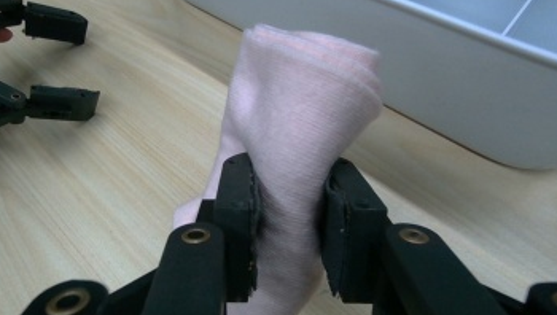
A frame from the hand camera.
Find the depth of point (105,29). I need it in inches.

Somewhere near 10.8 in.

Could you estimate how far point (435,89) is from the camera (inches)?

6.4 in.

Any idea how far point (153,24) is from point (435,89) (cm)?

Roughly 21.4 cm.

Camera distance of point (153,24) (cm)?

26.8 cm, roughly.

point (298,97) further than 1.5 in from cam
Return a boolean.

true

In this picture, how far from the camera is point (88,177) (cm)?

It's about 21.3 cm away.

